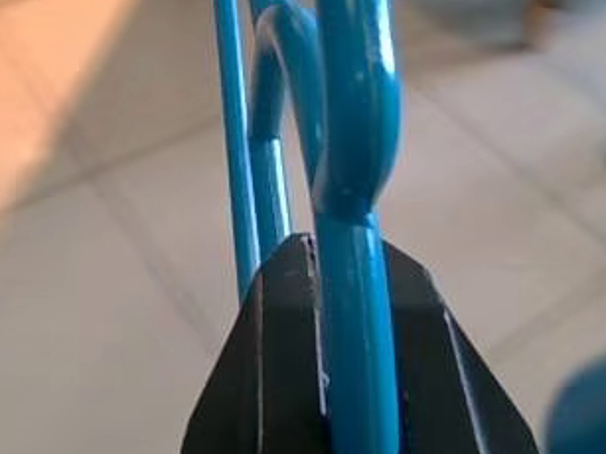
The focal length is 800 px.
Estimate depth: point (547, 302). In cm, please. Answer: 97.0cm
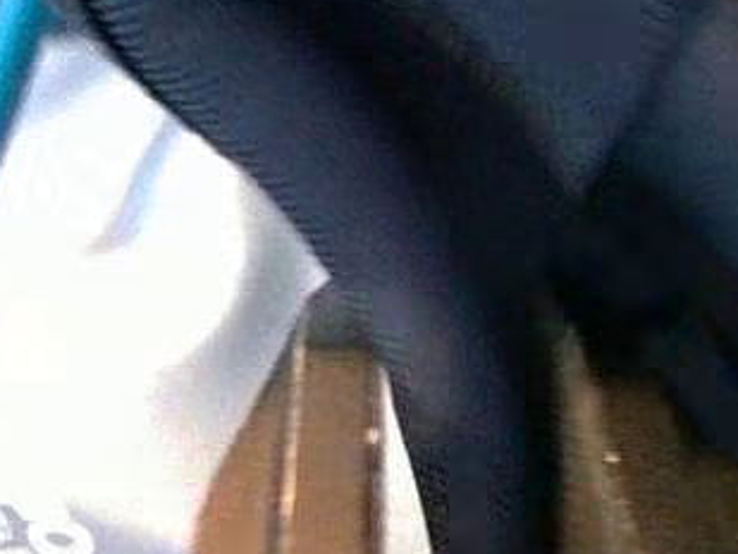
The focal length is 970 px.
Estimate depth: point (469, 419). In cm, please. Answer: 7.8cm
